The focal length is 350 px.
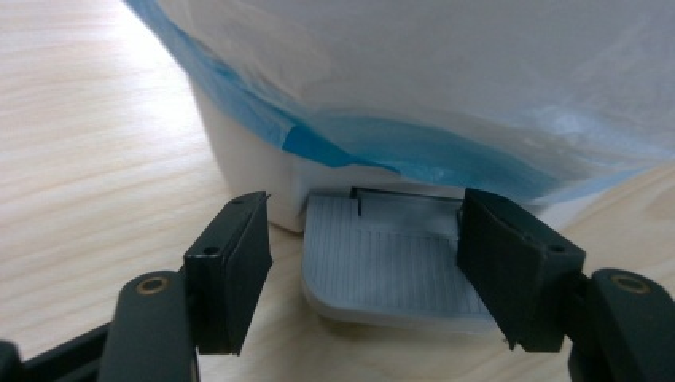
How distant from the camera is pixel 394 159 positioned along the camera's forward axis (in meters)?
0.108

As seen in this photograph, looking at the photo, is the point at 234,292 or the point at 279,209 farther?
the point at 279,209

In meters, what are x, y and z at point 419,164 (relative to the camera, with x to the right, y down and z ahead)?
(0.025, -0.008, 0.105)

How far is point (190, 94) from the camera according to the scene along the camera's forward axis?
18.5 cm

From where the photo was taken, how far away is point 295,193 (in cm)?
10.7

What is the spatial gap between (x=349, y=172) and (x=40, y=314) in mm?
111

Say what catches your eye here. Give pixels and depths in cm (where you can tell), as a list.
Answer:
- grey pedal (390, 266): 9.5 cm
- bin (444, 88)

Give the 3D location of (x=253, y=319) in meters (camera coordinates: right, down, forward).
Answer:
(-0.028, 0.044, 0.118)

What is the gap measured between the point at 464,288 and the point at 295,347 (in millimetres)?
58

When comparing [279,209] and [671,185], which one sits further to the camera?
[671,185]

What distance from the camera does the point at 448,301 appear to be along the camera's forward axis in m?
0.090

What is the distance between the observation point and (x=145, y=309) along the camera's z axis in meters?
0.058

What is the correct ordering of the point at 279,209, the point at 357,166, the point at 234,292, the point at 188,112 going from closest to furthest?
the point at 234,292 → the point at 357,166 → the point at 279,209 → the point at 188,112

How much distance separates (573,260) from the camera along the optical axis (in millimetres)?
67

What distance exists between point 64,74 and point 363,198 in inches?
7.24

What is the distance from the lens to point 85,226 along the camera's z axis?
13.2 cm

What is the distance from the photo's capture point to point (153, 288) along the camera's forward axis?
0.207 ft

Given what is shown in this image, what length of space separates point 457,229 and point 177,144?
5.15 inches
